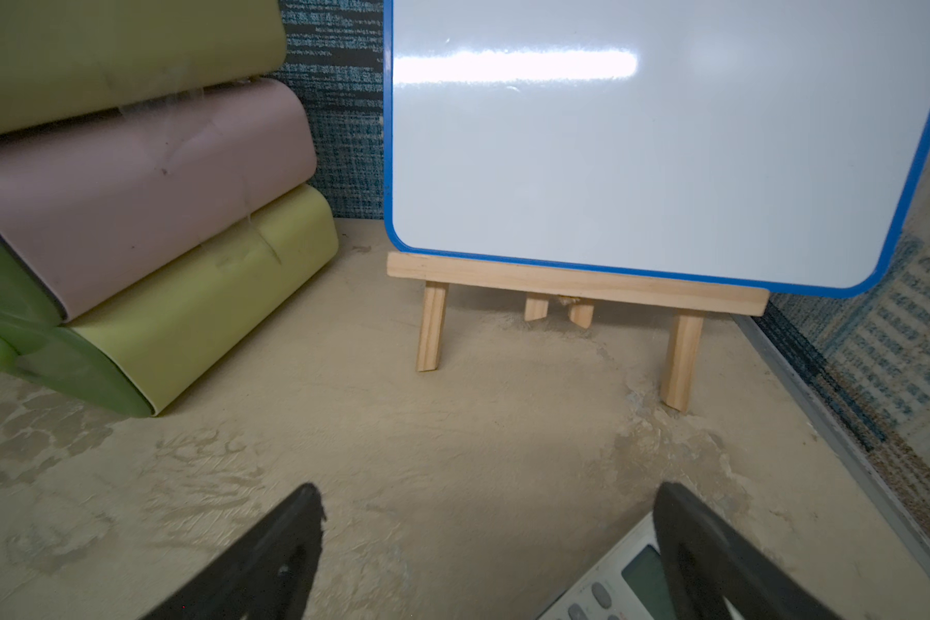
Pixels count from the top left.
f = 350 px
Q1. Lateral offset, tool tip to the whiteboard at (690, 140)?
A1. 11.1 centimeters to the right

Q2. Tool tip moves 10 centimeters along its heading. Still short of the whiteboard afterwards? Return a boolean.
A2. true

